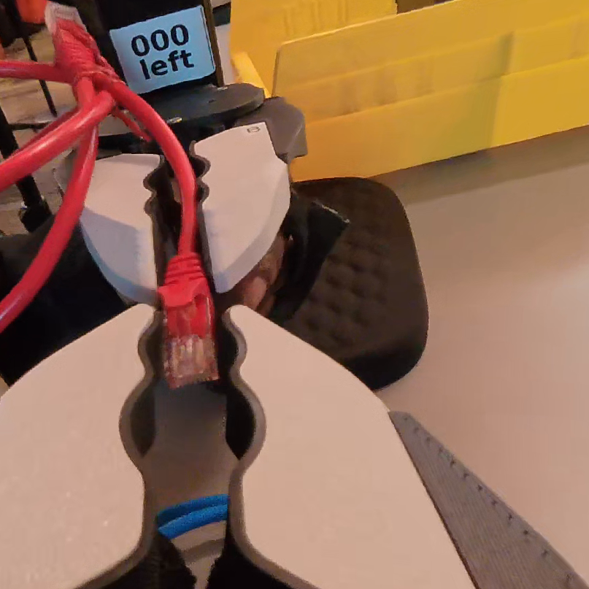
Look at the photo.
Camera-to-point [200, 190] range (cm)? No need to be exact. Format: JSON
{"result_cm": 18}
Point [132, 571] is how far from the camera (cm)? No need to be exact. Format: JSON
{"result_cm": 6}
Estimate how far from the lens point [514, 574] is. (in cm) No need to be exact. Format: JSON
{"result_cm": 7}
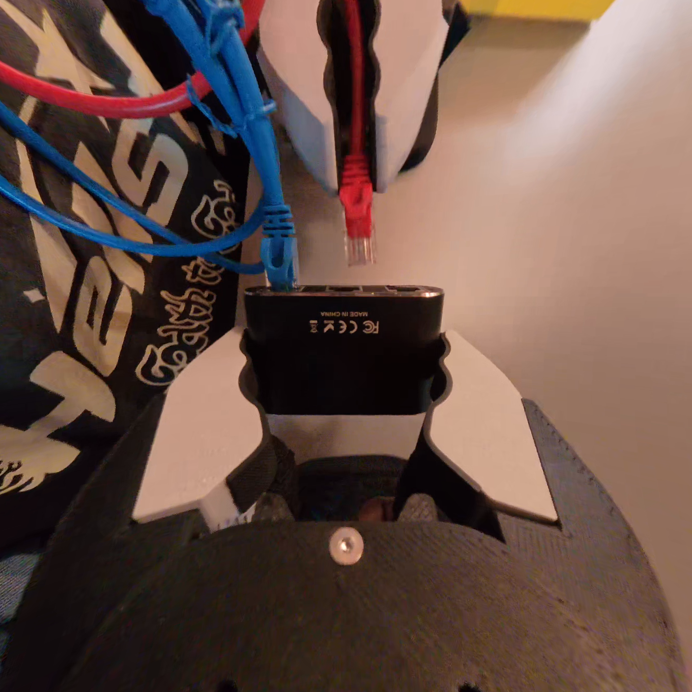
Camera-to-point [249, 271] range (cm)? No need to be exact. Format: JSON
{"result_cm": 19}
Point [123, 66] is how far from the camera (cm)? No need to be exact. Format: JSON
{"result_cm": 18}
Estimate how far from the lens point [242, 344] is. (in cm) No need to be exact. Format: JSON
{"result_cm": 11}
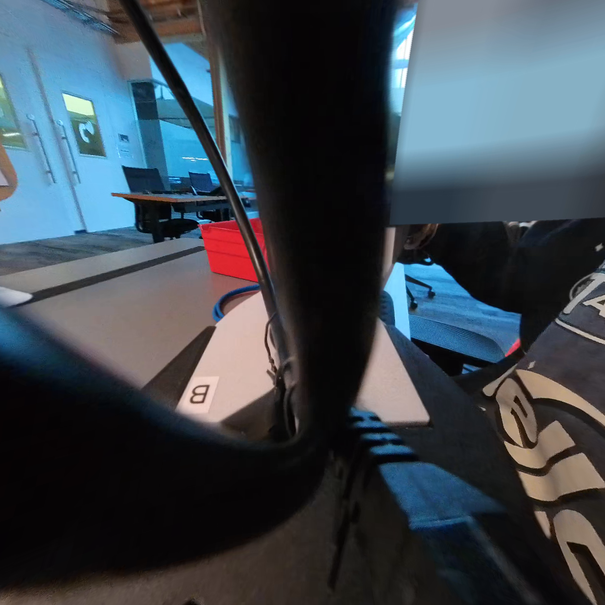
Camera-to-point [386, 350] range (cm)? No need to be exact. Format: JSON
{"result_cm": 9}
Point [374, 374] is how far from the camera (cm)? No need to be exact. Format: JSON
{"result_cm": 8}
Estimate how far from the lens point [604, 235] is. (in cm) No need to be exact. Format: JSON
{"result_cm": 23}
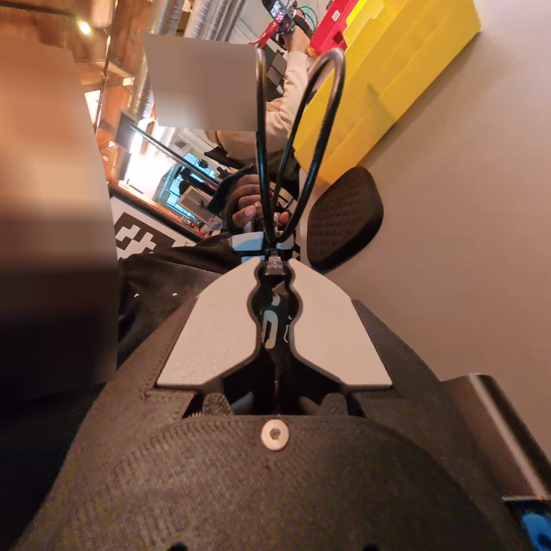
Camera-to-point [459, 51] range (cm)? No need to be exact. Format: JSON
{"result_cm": 32}
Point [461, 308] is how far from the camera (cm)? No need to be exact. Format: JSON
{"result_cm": 17}
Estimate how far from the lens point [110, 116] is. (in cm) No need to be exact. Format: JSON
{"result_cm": 423}
